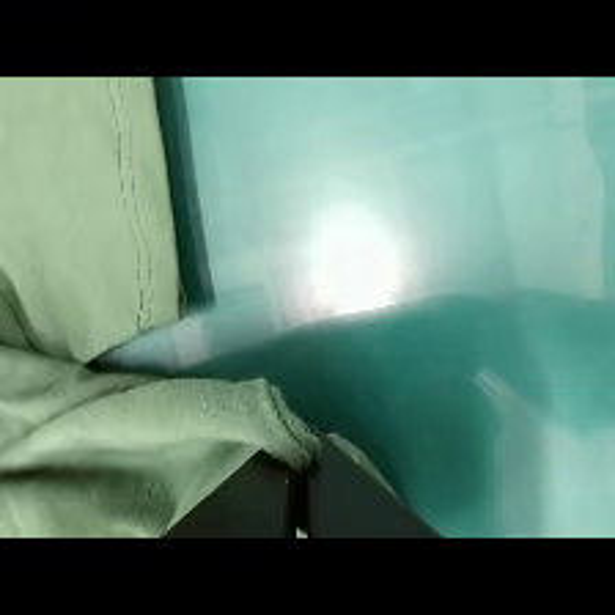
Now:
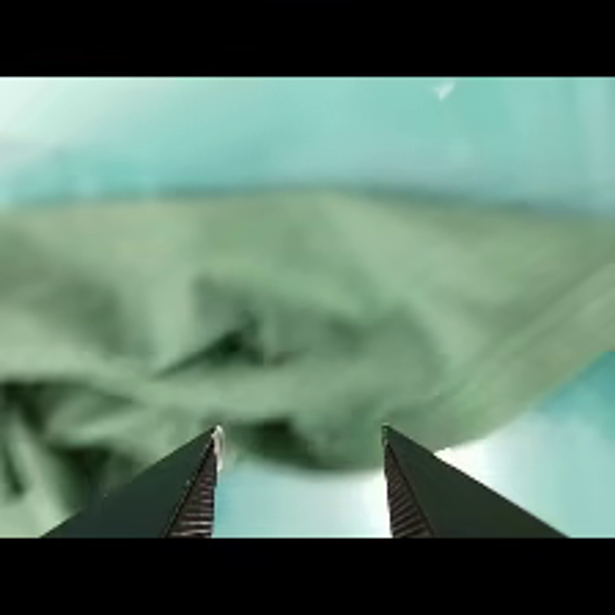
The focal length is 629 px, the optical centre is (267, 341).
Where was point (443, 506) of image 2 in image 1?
on the gripper
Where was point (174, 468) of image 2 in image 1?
on the gripper
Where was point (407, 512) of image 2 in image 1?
on the gripper
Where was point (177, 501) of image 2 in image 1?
on the gripper
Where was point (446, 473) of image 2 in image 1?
on the gripper
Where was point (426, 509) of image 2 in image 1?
on the gripper
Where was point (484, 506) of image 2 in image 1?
on the gripper
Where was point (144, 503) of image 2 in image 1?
on the gripper
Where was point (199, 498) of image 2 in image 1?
on the gripper
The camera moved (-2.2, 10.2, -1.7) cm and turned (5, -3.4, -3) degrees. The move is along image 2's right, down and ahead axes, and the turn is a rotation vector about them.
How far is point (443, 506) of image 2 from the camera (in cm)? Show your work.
In image 1: it moves with the camera, so can't triangulate
Estimated depth ≈ 14.0 cm
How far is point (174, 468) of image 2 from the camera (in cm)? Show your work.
In image 1: it moves with the camera, so can't triangulate
Estimated depth ≈ 16.5 cm
